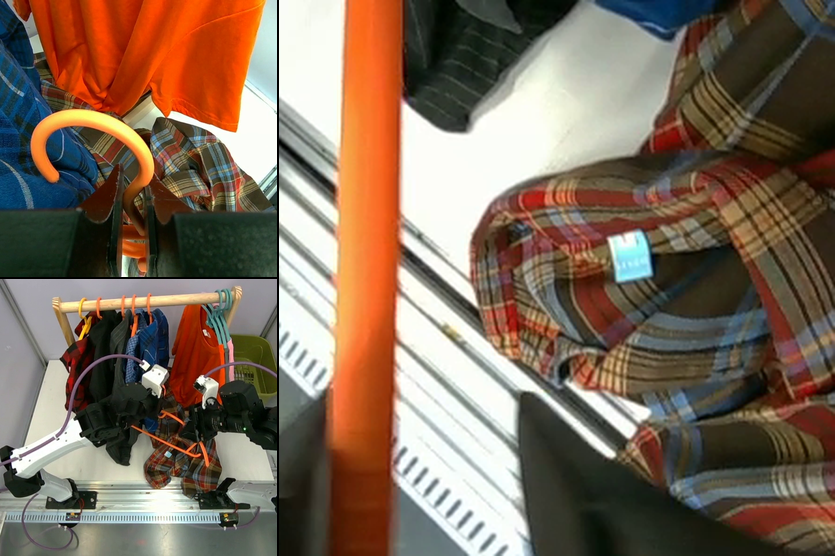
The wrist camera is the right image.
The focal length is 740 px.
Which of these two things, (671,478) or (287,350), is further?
(287,350)

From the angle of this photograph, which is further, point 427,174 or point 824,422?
point 427,174

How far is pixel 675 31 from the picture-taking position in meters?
0.355

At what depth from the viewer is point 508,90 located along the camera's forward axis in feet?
1.674

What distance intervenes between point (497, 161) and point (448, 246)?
6.8 centimetres

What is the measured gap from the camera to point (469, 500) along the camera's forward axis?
0.514 meters

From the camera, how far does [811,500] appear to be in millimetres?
361

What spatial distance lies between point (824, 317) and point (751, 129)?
0.090 meters

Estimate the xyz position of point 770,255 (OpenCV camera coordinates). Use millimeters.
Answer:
(85, -9, 315)

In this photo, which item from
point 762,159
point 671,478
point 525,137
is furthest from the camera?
point 525,137

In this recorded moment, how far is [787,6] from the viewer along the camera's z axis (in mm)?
354

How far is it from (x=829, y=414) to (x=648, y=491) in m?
0.294

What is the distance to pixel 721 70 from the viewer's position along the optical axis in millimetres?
376

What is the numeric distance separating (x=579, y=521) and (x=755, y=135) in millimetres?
297

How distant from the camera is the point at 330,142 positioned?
1.789 ft

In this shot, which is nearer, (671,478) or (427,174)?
(671,478)

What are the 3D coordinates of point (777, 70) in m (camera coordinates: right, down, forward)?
(0.098, -0.094, 0.354)

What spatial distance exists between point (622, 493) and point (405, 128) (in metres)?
0.474

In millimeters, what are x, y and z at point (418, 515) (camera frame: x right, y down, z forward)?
(-101, 174, 522)

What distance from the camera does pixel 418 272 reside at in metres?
0.526

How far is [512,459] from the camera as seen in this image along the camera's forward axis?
0.507m

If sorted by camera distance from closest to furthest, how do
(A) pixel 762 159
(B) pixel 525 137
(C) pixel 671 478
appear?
(A) pixel 762 159 → (C) pixel 671 478 → (B) pixel 525 137

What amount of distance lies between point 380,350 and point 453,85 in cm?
40.7
